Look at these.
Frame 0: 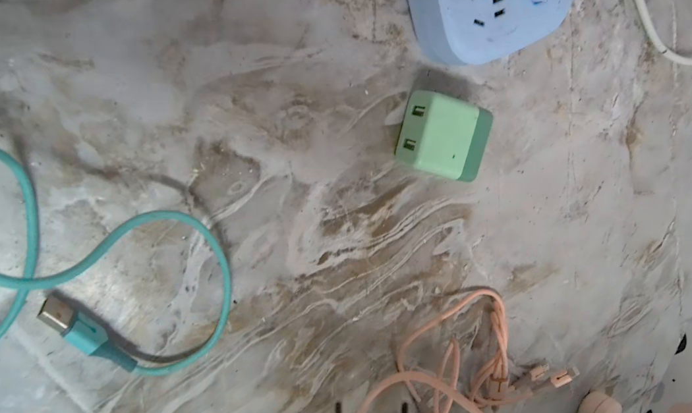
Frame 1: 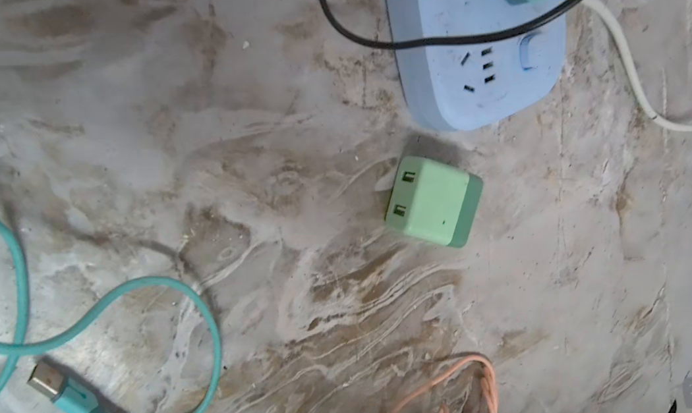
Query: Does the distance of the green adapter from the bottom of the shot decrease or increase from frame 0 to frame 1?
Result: decrease
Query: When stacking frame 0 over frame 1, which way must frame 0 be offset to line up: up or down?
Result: down
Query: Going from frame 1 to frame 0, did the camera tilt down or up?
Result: down
